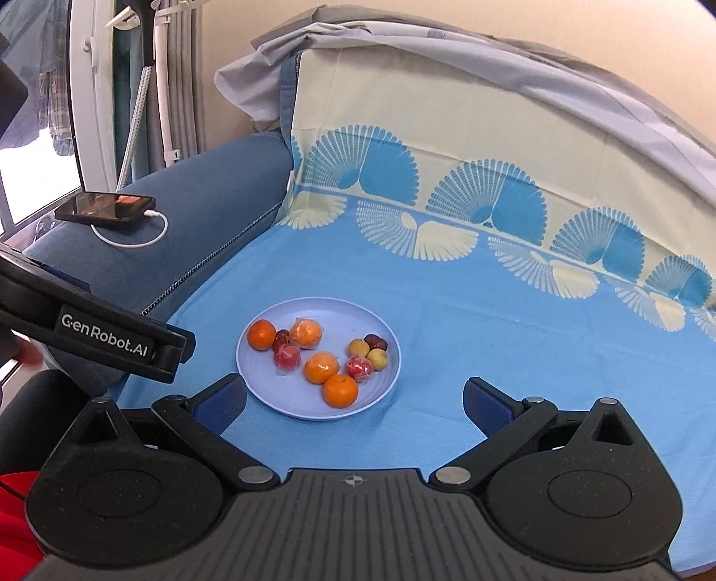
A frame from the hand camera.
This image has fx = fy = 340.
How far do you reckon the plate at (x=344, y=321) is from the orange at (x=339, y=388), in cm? 13.1 cm
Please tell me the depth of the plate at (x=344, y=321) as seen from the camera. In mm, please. 466 mm
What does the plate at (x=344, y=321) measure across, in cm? 19.8 cm
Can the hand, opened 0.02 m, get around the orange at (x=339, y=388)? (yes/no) no
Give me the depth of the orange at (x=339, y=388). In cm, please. 35.3 cm
